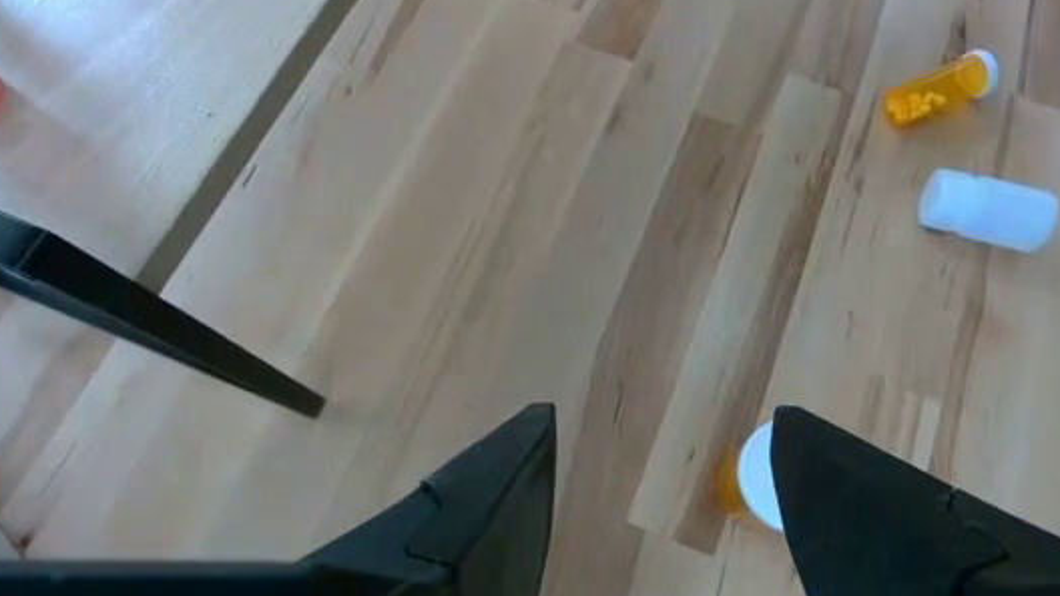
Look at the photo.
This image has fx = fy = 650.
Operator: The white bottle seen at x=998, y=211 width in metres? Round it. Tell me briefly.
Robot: The physical width of the white bottle seen at x=998, y=211 comes out to 0.03 meters.
